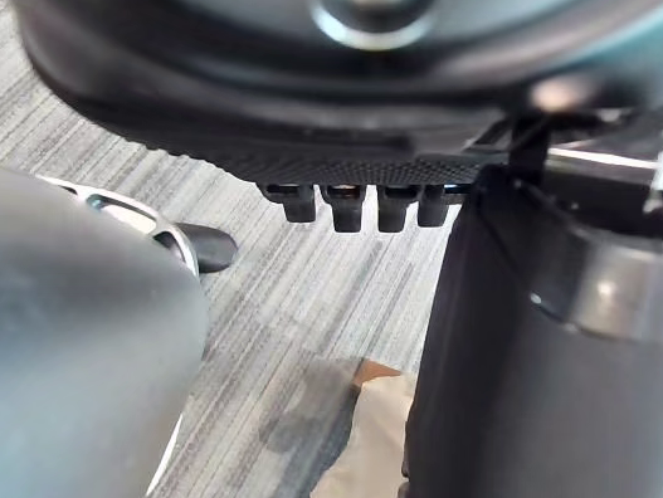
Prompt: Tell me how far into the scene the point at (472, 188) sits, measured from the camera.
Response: about 2.8 in

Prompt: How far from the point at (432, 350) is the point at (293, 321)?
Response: about 19.9 in

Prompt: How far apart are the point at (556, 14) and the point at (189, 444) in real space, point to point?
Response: about 23.4 in

